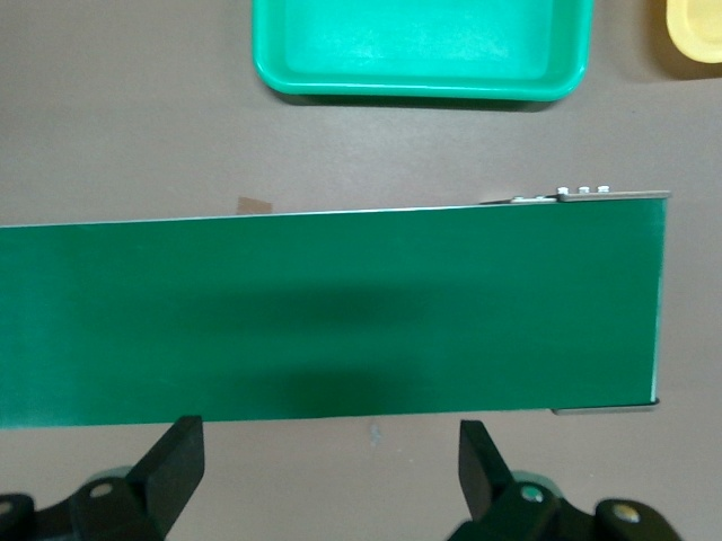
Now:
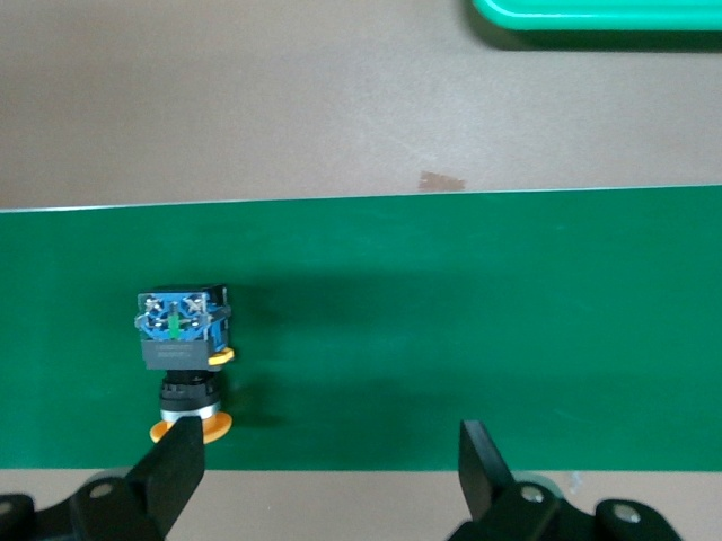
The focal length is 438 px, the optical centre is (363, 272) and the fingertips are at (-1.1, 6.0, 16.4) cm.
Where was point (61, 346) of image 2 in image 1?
out of view
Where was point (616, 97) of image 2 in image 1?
[380, 140]
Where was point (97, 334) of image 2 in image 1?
out of view
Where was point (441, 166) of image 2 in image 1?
[253, 192]
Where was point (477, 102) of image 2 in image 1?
[276, 143]
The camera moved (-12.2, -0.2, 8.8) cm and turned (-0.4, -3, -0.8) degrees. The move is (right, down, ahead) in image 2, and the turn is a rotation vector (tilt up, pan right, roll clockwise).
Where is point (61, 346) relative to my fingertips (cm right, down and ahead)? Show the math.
Match in image 1: out of view, so can't triangulate
Estimated depth ≈ 23.9 cm
Right of the camera ≈ -16.7 cm
Down from the camera ≈ 4.1 cm
Offset = (right, down, depth) - fingertips = (-16.7, 4.1, 23.9) - (-1.1, 6.0, 16.4) = (-15.6, -1.9, 7.5) cm
Would the fingertips close on that exact spot? no
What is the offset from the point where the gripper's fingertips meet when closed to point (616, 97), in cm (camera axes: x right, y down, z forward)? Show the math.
Match in image 1: (380, 140)
Lens distortion: small
Without the rotation = (380, 140) rotated by (0.4, 3, 0.8) degrees = (405, 137)
Disparity in x = 405 - 616 = -211 px
Pixels from centre = 405 - 363 = 42 px
Depth = (focal length × move right - pixels from centre × move ahead) / disparity = (438 × (-12.2) - 42 × 8.8) / (-211) = (-5343.6 - 369.6) / (-211) = -5713.2 / (-211) = 27.1 cm
Right of the camera ≈ 15.8 cm
Down from the camera ≈ -11.0 cm
Offset = (right, down, depth) - fingertips = (15.8, -11.0, 27.1) - (-1.1, 6.0, 16.4) = (16.9, -17.0, 10.7) cm
Would the fingertips close on that exact spot? no
